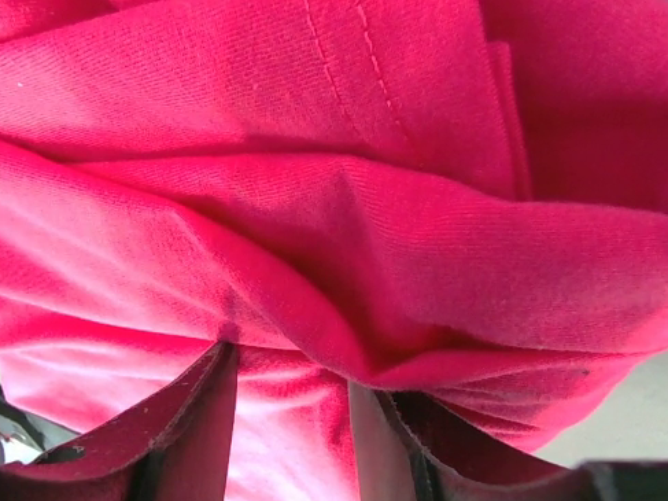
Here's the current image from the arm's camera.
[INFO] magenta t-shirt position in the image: <320, 148>
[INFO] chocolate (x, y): chocolate not visible
